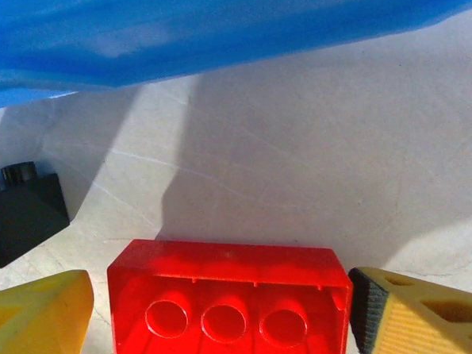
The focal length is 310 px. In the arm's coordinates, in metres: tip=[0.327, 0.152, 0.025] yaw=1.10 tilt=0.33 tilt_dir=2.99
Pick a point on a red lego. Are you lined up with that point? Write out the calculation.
Red lego: at (203, 300)
Spot straight below the gripper: (219, 286)
Offset right in the image ~ -0.004 m
Offset up in the image ~ -0.001 m
Image right, in the arm's axes = (cos(yaw), sin(yaw)) = (cos(1.10), sin(1.10)) = (0.454, 0.891)
Image up, in the arm's axes = (-sin(yaw), cos(yaw)) = (-0.891, 0.454)
Move = offset right * image right + offset up * image up = -0.004 * (0.454, 0.891) + (-0.001) * (-0.891, 0.454) = (-0.001, -0.004) m
Target = tip + move = (0.327, 0.152) + (-0.001, -0.004) = (0.326, 0.148) m
Length of the move = sqrt((-0.001)**2 + (-0.004)**2) = 0.004 m
Lined up (within 0.02 m)? 0.004 < 0.02, so yes
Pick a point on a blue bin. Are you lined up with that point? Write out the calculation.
Blue bin: at (104, 13)
Spot straight below the gripper: (219, 286)
Offset right in the image ~ -0.011 m
Offset up in the image ~ 0.063 m
Image right, in the arm's axes = (cos(yaw), sin(yaw)) = (cos(1.10), sin(1.10)) = (0.454, 0.891)
Image up, in the arm's axes = (-sin(yaw), cos(yaw)) = (-0.891, 0.454)
Move = offset right * image right + offset up * image up = -0.011 * (0.454, 0.891) + 0.063 * (-0.891, 0.454) = (-0.061, 0.019) m
Target = tip + move = (0.327, 0.152) + (-0.061, 0.019) = (0.266, 0.171) m
Length of the move = sqrt((-0.061)**2 + 0.019**2) = 0.064 m
Lined up (within 0.02 m)? 0.064 >= 0.02, so no
